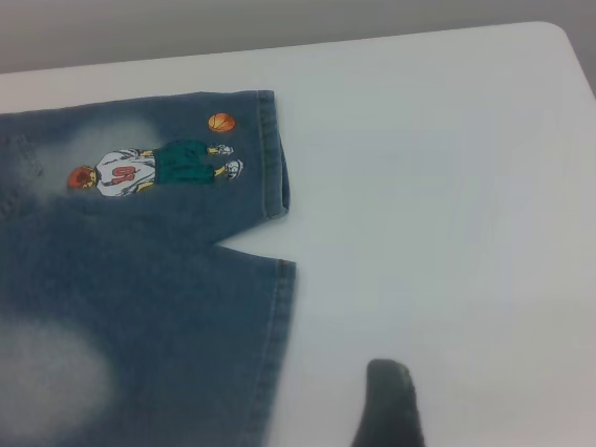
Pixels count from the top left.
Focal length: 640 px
Check whether the spot at pixel (562, 411) lies at a greater depth than the spot at pixel (310, 68). Return JSON.

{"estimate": false}

If you stretched a string from the spot at pixel (562, 411) straight to the spot at pixel (487, 68), how long would it be in centimeters? Return JSON.

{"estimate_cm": 37.2}

Find the real distance, not the image one, between the spot at pixel (63, 445) and the spot at pixel (196, 437). Use centimeters. Return JSON.

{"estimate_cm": 9.3}

Distance of the spot at pixel (205, 149) from the lens in centimeters? Return JSON.

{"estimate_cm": 63.0}

